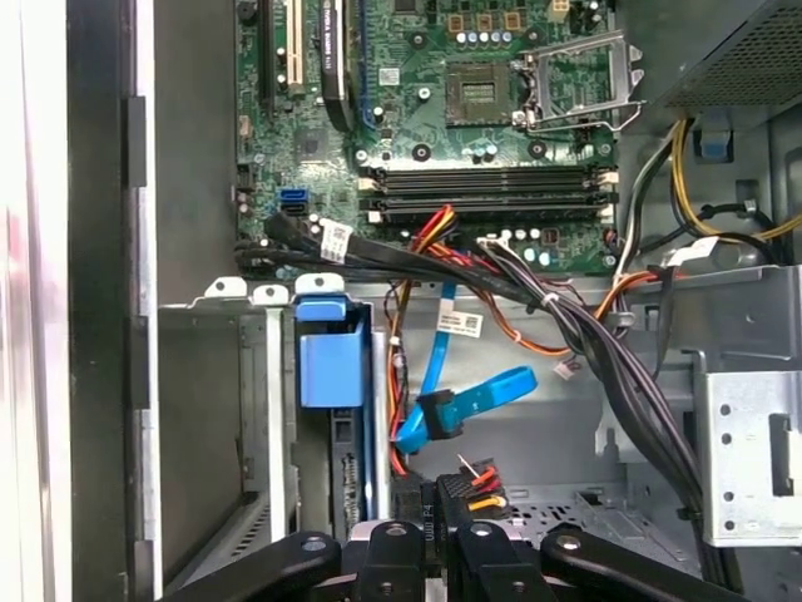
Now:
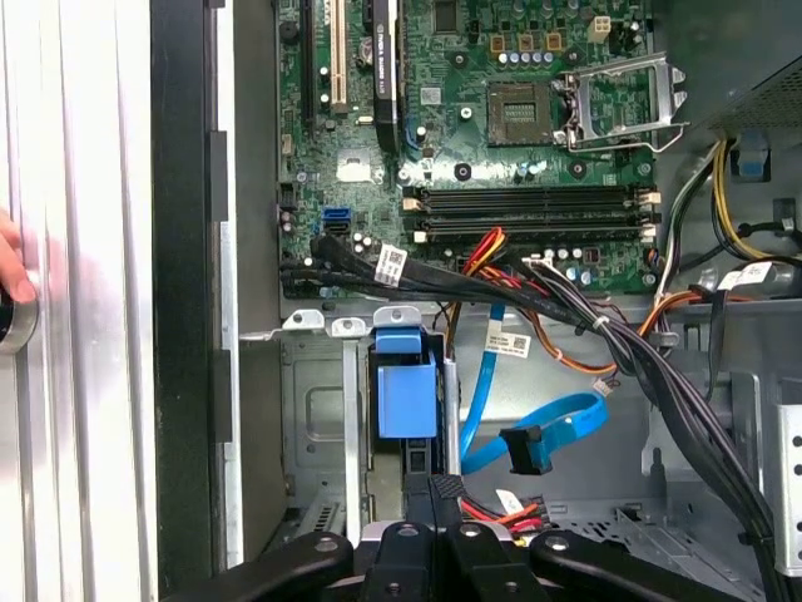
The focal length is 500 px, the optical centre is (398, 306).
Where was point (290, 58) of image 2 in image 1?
[248, 39]
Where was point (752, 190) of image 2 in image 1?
[715, 171]
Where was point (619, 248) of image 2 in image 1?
[579, 230]
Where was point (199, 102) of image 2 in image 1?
[116, 65]
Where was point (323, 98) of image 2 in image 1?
[280, 78]
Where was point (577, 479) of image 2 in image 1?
[538, 463]
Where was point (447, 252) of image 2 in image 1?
[404, 233]
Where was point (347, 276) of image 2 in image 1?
[295, 254]
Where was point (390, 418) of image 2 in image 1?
[313, 387]
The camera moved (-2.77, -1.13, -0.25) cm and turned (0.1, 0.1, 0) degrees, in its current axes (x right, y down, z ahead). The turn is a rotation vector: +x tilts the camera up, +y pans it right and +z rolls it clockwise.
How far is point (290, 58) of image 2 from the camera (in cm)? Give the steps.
Match in image 1: (248, 39)
Lens distortion: small
Corrected for the turn = (248, 39) rotated by (-0.1, -0.1, 0) degrees = (247, 40)
Disparity in x = 247 - 290 = -43 px
Pixels from centre = 247 - 398 = -151 px
Depth = (focal length * move right - pixels from centre * move ahead) / disparity = (500 * (-2.77) - (-151) * (-0.25)) / (-43) = (-1385 - 37.75) / (-43) = -1422.75 / (-43) = 33.1 cm
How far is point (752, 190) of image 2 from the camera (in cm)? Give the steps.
Match in image 1: (715, 171)
Lens distortion: small
Corrected for the turn = (715, 171) rotated by (-0.1, -0.1, 0) degrees = (714, 172)
Disparity in x = 714 - 752 = -38 px
Pixels from centre = 714 - 398 = 316 px
Depth = (focal length * move right - pixels from centre * move ahead) / disparity = (500 * (-2.77) - 316 * (-0.25)) / (-38) = (-1385 - (-79)) / (-38) = -1306 / (-38) = 34.4 cm
